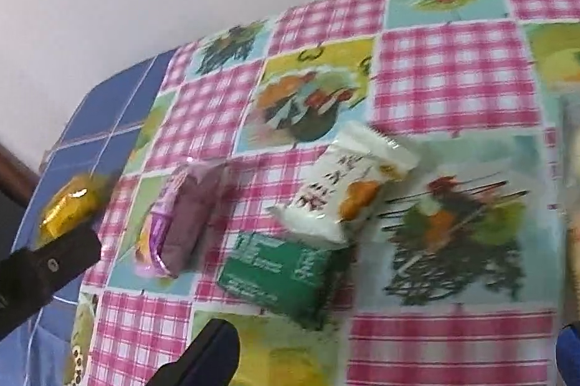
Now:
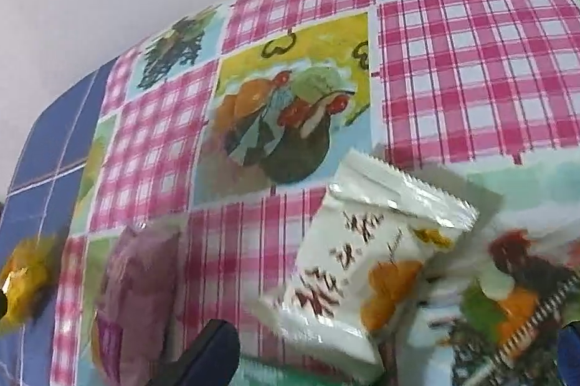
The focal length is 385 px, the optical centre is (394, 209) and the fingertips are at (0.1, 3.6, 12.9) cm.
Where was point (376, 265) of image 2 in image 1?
[353, 182]
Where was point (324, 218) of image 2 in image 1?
[325, 157]
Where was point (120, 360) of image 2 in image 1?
[165, 242]
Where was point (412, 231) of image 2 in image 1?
[378, 166]
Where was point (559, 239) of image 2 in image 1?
[476, 183]
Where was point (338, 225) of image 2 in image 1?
[333, 161]
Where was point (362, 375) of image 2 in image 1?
[333, 246]
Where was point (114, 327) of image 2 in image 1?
[166, 217]
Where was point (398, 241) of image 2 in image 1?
[368, 170]
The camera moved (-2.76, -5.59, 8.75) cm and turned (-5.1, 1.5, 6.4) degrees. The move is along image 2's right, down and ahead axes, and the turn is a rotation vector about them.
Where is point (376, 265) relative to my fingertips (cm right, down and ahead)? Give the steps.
Match in image 1: (353, 182)
Lens distortion: small
Without the rotation = (353, 182) rotated by (5.1, -1.5, -6.4) degrees = (338, 153)
Shift in y = 153 - 265 = -112 px
Pixels from centre = 153 - 209 = -56 px
Depth = (focal length * move down - pixels from centre * move ahead) / shift = (385 * (-5.59) - (-56) * 8.75) / (-112) = (-2152.15 - (-490)) / (-112) = -1662.15 / (-112) = 14.8 cm
Right of the camera = (x - centre x) * depth / focal length = (376 - 394) * 14.8 / 385 = -0.7 cm
Down from the camera = (y - centre y) * depth / focal length = (265 - 209) * 14.8 / 385 = 2.2 cm
Offset = (right, down, depth) - fingertips = (-0.7, 2.2, 14.8) - (0.1, 3.6, 12.9) = (-0.8, -1.4, 1.9) cm
Between the fingers? no
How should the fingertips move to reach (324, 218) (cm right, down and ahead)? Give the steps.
Match in image 1: (325, 157)
Lens distortion: small
Without the rotation = (325, 157) rotated by (5.1, -1.5, -6.4) degrees = (306, 130)
Shift in y = 130 - 218 = -88 px
Pixels from centre = 130 - 209 = -79 px
Depth = (focal length * move down - pixels from centre * move ahead) / shift = (385 * (-5.59) - (-79) * 8.75) / (-88) = (-2152.15 - (-691.25)) / (-88) = -1460.9 / (-88) = 16.6 cm
Right of the camera = (x - centre x) * depth / focal length = (324 - 394) * 16.6 / 385 = -3.0 cm
Down from the camera = (y - centre y) * depth / focal length = (218 - 209) * 16.6 / 385 = 0.4 cm
Offset = (right, down, depth) - fingertips = (-3.0, 0.4, 16.6) - (0.1, 3.6, 12.9) = (-3.1, -3.2, 3.7) cm
Between the fingers? no
